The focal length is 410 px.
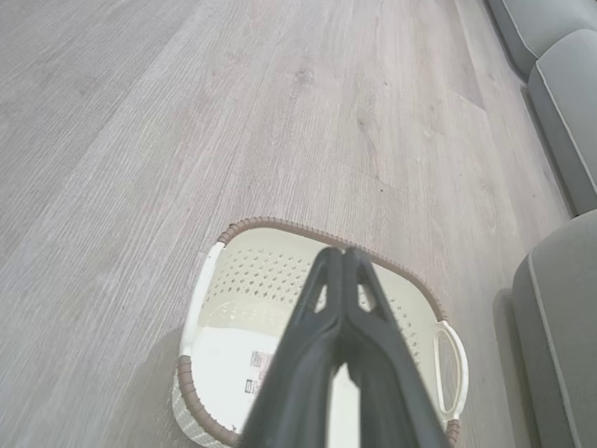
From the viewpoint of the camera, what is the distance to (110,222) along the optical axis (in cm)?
56.5

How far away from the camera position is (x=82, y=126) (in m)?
0.626

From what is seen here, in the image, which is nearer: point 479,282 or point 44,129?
point 44,129

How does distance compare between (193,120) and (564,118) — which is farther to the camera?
(564,118)

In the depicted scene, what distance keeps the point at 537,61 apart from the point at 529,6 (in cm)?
40.1

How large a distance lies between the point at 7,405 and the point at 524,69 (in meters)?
2.079

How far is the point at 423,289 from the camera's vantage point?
52.1 cm

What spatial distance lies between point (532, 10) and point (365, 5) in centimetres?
98.4

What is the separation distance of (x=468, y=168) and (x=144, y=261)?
34.19 inches

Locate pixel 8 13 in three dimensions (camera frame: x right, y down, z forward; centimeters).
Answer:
(-46.0, -33.5, 67.7)

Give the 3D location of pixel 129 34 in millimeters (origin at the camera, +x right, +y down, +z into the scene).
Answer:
(-309, -348, 770)

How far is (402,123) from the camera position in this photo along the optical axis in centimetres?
104.3

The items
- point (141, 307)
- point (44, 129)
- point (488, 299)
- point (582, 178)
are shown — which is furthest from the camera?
point (582, 178)

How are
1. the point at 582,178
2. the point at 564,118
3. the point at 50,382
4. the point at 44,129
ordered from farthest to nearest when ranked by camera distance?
the point at 564,118 → the point at 582,178 → the point at 44,129 → the point at 50,382

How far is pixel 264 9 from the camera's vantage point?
1.043 meters

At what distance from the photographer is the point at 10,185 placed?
53.7 centimetres

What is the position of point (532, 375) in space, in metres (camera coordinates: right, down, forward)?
(0.400, 0.264, 0.658)

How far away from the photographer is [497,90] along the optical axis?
153.6 cm

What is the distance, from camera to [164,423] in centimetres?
46.5

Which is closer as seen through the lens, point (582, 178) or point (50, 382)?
point (50, 382)

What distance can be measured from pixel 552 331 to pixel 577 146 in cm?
92.1

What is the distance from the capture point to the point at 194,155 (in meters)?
0.683

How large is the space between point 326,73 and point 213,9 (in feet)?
0.972
